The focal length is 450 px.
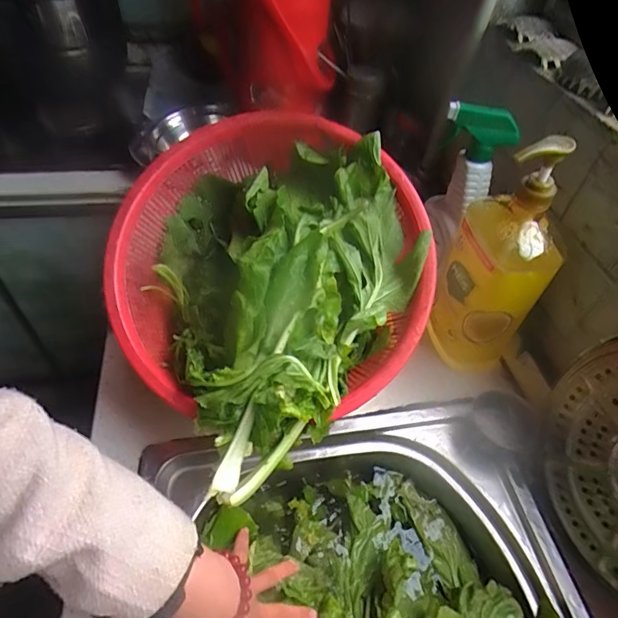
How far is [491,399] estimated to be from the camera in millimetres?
546

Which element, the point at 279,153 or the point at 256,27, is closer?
the point at 279,153

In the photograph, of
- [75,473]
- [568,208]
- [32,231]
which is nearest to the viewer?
[75,473]

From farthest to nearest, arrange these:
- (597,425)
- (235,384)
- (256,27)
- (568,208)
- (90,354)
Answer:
(90,354), (256,27), (568,208), (597,425), (235,384)

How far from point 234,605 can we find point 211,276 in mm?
321

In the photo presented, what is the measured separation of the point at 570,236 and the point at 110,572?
0.53 m

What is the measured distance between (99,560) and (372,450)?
32.9 centimetres

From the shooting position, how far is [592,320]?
479 mm

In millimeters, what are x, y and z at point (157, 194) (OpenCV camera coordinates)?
(-171, -129, 506)

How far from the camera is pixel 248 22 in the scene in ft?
2.39

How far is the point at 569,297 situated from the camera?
506mm

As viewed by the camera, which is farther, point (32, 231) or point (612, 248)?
point (32, 231)

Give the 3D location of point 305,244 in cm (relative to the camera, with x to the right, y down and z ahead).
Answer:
(-0.3, -6.5, 45.2)

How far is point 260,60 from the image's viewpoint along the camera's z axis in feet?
2.51

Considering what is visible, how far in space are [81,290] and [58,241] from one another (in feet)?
0.51

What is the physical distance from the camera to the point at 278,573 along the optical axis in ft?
1.54

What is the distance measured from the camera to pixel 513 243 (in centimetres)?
45.9

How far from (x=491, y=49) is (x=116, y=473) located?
0.70 m

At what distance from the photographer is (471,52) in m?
0.63

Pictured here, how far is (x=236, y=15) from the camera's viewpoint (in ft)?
2.55

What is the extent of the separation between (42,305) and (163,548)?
909 mm

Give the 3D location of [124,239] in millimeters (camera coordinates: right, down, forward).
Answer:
(-196, -74, 478)

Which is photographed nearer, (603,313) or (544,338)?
(603,313)
